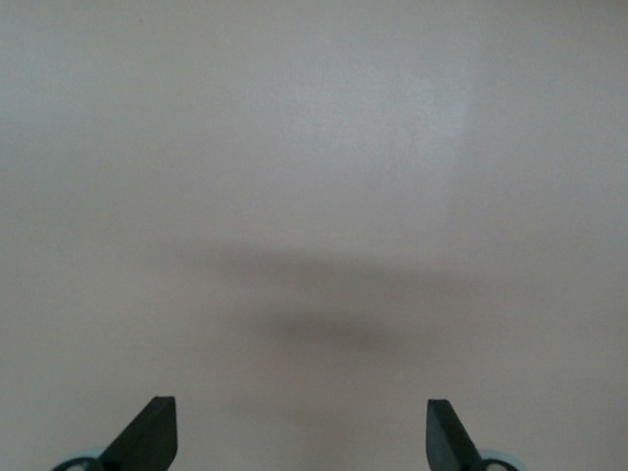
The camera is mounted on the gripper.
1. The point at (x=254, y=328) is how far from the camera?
563 millimetres.
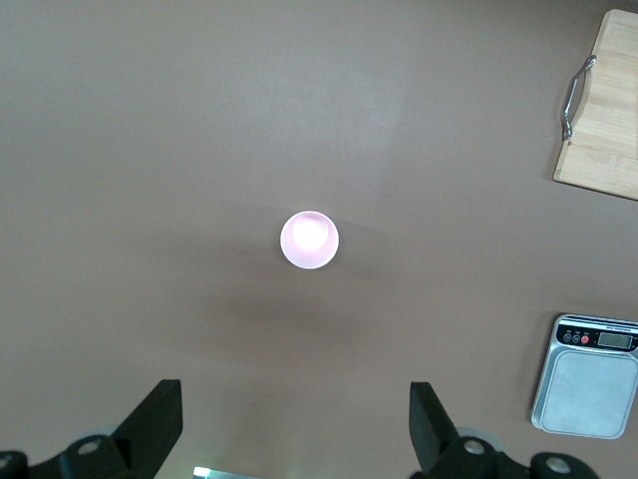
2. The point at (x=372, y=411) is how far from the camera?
642 millimetres.
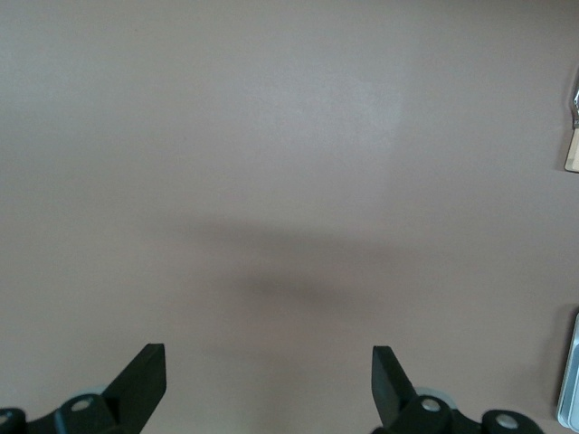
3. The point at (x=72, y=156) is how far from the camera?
546 millimetres.
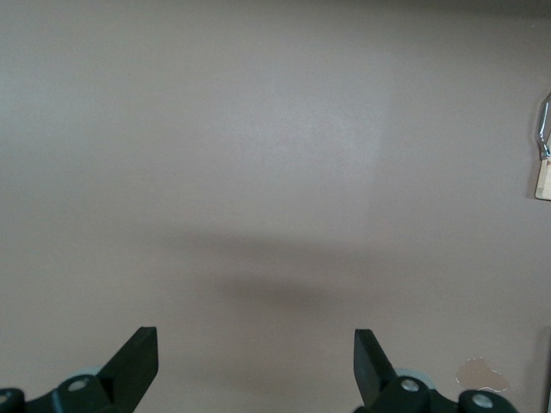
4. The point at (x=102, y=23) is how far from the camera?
512 millimetres.
